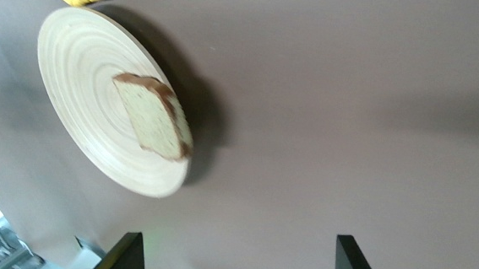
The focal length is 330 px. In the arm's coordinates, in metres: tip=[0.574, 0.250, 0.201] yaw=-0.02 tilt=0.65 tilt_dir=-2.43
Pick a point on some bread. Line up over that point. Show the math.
Bread: at (152, 104)
Where the gripper would land: (353, 91)
Offset right in the image ~ -0.215 m
Offset up in the image ~ -0.040 m
Image right, in the arm's axes = (cos(yaw), sin(yaw)) = (cos(-0.02), sin(-0.02)) = (1.000, -0.020)
Image up, in the arm's axes = (-sin(yaw), cos(yaw)) = (0.020, 1.000)
Move = offset right * image right + offset up * image up = -0.215 * (1.000, -0.020) + (-0.040) * (0.020, 1.000) = (-0.216, -0.036) m
Target = tip + move = (0.574, 0.250) + (-0.216, -0.036) = (0.358, 0.214) m
Distance to move = sqrt((-0.216)**2 + (-0.036)**2) = 0.219 m
Already lined up (within 0.02 m)? 0.219 >= 0.02, so no
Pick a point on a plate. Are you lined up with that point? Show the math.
Plate: at (86, 49)
Where the gripper would land: (353, 91)
Offset right in the image ~ -0.373 m
Offset up in the image ~ -0.006 m (measured in the arm's xy plane; from this camera angle, the point appears above the landing spot)
Image right, in the arm's axes = (cos(yaw), sin(yaw)) = (cos(-0.02), sin(-0.02)) = (1.000, -0.020)
Image up, in the arm's axes = (-sin(yaw), cos(yaw)) = (0.020, 1.000)
Move = offset right * image right + offset up * image up = -0.373 * (1.000, -0.020) + (-0.006) * (0.020, 1.000) = (-0.373, 0.001) m
Target = tip + move = (0.574, 0.250) + (-0.373, 0.001) = (0.201, 0.251) m
Distance to move = sqrt((-0.373)**2 + 0.001**2) = 0.373 m
Lined up (within 0.02 m)? 0.373 >= 0.02, so no
